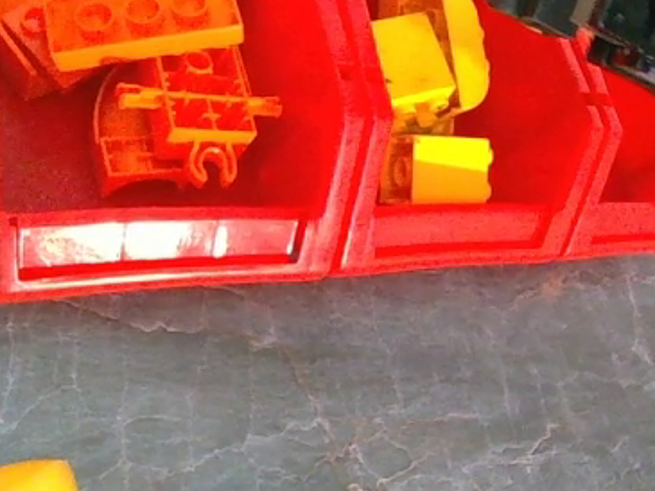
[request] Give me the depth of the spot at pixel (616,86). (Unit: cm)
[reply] 41.9 centimetres
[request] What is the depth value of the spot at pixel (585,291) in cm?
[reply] 36.7 centimetres
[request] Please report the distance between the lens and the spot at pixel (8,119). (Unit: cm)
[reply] 26.7 centimetres
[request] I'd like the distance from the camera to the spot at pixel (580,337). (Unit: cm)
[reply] 35.2 centimetres
